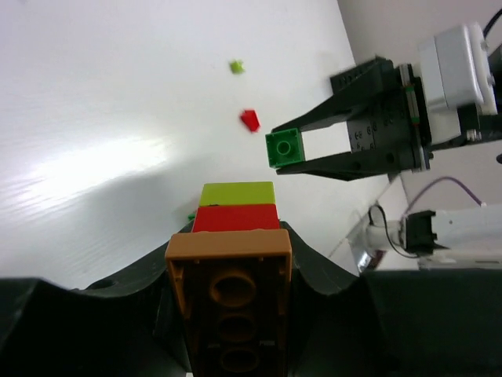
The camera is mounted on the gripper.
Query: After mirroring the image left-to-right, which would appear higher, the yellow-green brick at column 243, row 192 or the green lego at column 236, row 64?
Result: the green lego
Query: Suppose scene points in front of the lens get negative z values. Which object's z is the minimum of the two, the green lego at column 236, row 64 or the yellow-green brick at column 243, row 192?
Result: the green lego
